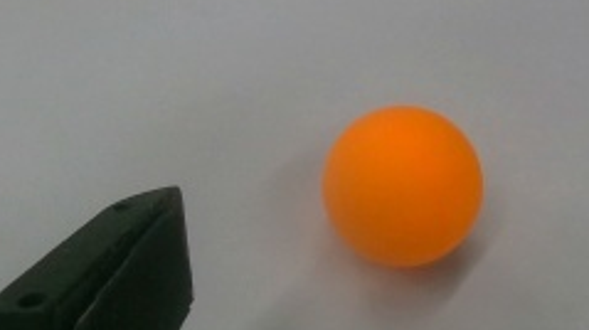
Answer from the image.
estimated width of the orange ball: 3.9 centimetres.
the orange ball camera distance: 11.9 centimetres.
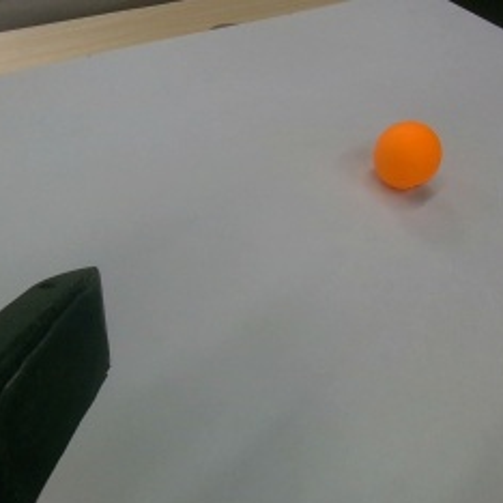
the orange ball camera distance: 26.6 centimetres.
